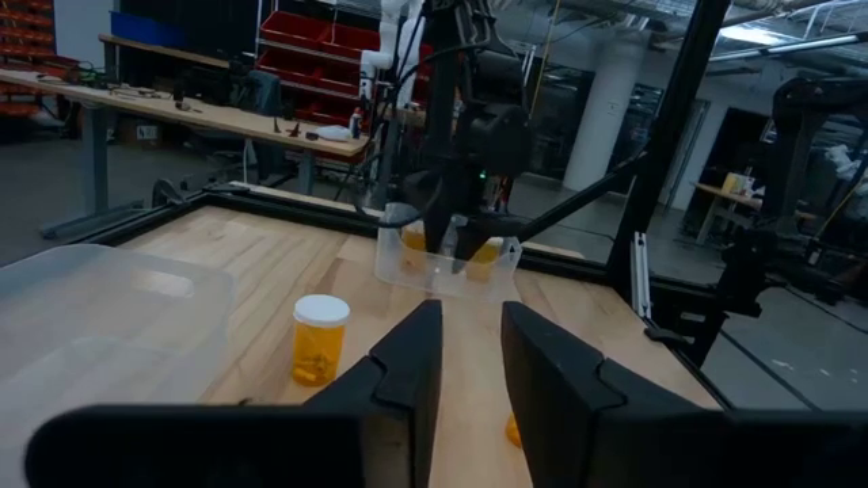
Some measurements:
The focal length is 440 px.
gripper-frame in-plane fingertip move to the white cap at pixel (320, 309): left 0.11 m and down 0.12 m
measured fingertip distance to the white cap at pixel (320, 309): 0.28 m
